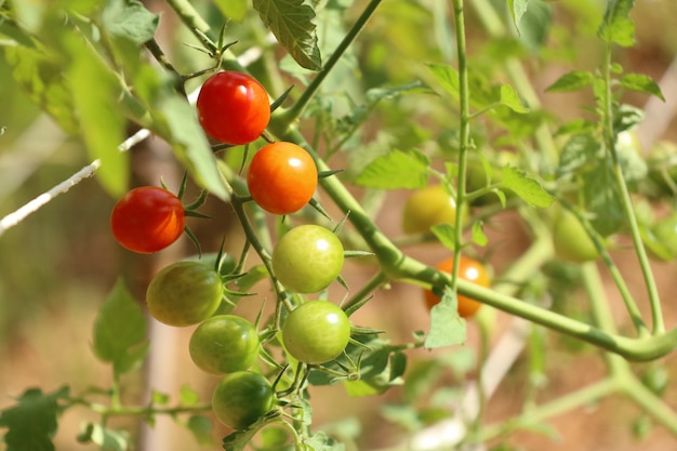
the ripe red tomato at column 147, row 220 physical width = 2.3 cm
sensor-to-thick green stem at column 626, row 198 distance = 49.4 cm
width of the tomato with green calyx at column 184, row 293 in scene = 2.2 cm
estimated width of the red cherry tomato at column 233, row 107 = 2.6 cm
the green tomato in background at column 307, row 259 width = 2.5 cm
